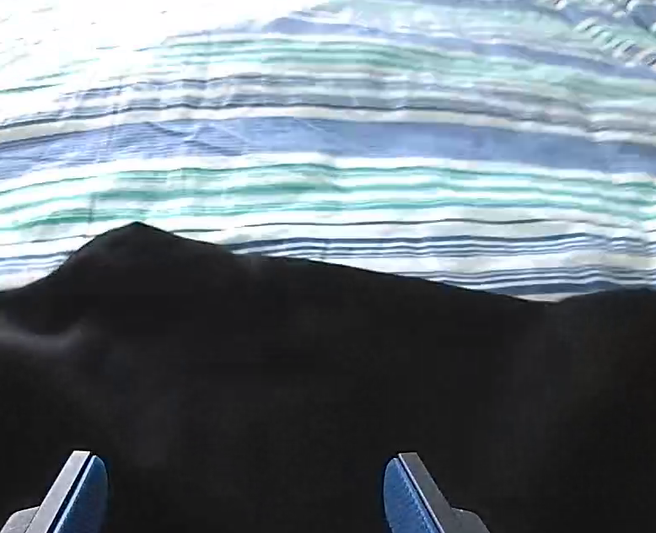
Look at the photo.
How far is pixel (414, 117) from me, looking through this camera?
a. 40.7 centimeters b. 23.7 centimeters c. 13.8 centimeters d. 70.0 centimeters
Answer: a
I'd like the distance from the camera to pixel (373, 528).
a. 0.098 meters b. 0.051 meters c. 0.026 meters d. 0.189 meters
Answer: d
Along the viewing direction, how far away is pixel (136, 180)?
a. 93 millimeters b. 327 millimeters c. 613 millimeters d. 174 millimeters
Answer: b
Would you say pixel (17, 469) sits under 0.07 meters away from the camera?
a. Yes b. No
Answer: b
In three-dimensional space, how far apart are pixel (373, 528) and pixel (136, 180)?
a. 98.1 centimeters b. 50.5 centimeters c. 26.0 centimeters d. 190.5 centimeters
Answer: c
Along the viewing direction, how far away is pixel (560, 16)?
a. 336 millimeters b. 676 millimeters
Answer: b
